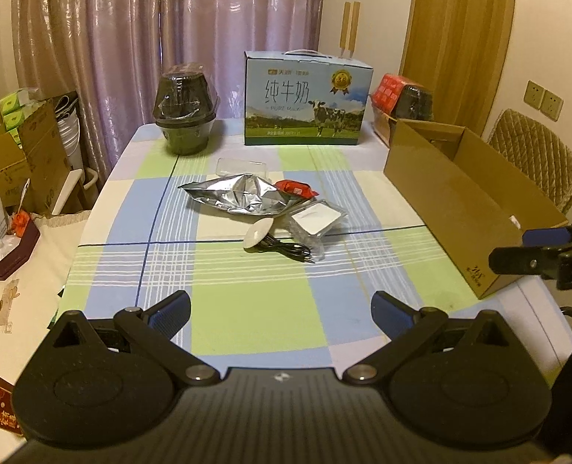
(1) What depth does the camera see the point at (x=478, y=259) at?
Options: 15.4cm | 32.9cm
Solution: 32.9cm
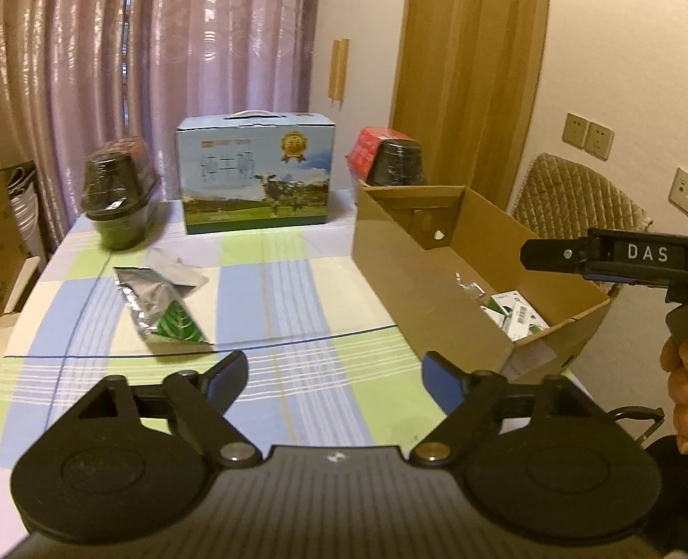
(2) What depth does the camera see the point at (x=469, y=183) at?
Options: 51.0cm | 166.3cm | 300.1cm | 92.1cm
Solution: 92.1cm
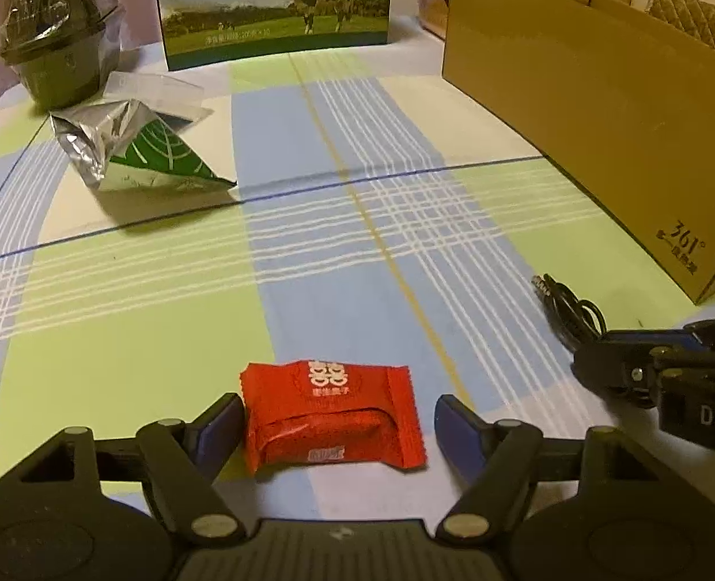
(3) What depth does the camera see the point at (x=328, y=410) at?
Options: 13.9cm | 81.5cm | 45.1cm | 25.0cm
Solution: 13.9cm
